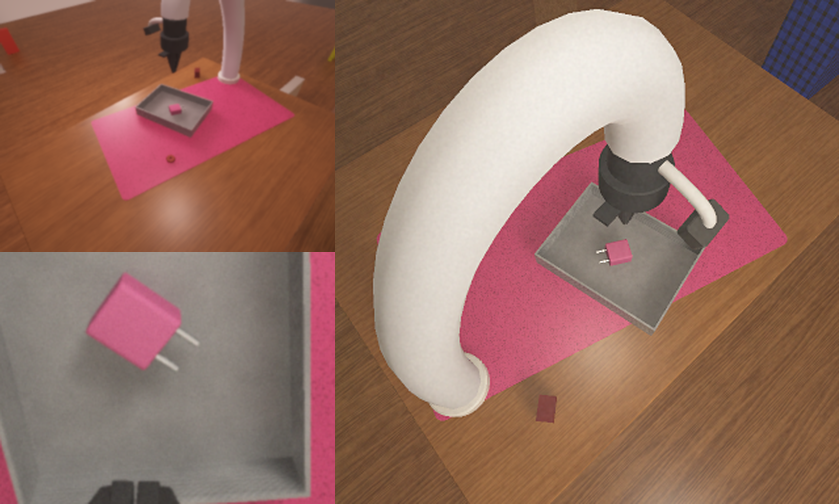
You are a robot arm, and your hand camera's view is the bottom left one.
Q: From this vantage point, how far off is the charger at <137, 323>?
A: 24.6 centimetres or so.
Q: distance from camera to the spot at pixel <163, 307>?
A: It's about 24.7 centimetres away.
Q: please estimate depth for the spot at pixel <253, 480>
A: Its depth is about 29.7 centimetres.
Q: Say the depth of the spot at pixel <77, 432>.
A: It's about 30.6 centimetres away.
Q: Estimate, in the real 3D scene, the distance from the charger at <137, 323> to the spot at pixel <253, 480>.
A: Looks like 12.1 centimetres.
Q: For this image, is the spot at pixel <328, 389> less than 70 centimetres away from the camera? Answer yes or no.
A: Yes
